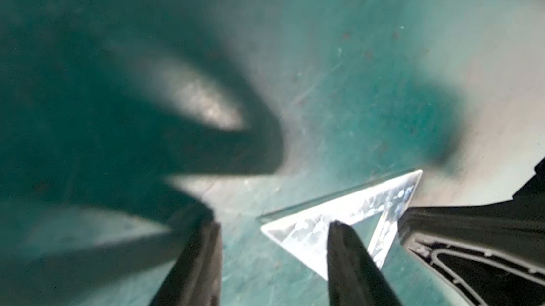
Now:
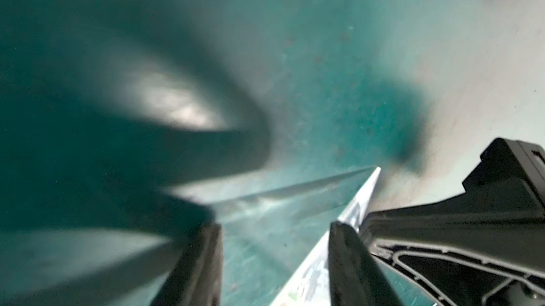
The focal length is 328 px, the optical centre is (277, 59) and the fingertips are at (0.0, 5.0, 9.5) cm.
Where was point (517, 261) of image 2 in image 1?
out of view
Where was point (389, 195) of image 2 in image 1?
[427, 197]
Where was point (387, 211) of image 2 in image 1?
[428, 207]
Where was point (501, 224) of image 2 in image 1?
out of view
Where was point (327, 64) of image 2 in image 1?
[377, 60]
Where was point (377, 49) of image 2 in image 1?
[425, 50]
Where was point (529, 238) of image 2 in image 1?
out of view
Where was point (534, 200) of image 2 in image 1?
out of view
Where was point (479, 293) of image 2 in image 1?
out of view
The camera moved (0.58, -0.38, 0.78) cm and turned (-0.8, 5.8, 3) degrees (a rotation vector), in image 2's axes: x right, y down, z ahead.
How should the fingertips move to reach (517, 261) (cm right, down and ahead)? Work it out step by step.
In image 1: out of view, so can't triangulate
Estimated depth ≈ 12.6 cm
Right of the camera ≈ 9.3 cm
Down from the camera ≈ 7.3 cm
From the fingertips = (right, down, depth) − fingertips = (9.3, 7.3, 12.6) − (0.0, 5.0, 9.5) = (9.3, 2.3, 3.1) cm
Between the fingers? no
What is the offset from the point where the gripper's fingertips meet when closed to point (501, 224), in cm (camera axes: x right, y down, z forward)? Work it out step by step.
In image 1: out of view, so can't triangulate
Estimated depth ≈ 13.7 cm
Right of the camera ≈ 9.4 cm
Down from the camera ≈ 6.5 cm
From the fingertips = (right, down, depth) − fingertips = (9.4, 6.5, 13.7) − (0.0, 5.0, 9.5) = (9.4, 1.5, 4.2) cm
Between the fingers? no
